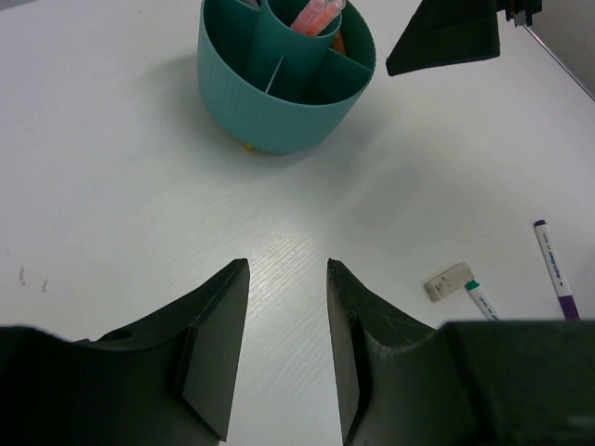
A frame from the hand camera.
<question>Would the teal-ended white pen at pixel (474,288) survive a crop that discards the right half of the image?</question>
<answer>no</answer>
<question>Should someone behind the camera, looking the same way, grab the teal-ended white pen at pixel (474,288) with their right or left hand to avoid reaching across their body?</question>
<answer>right</answer>
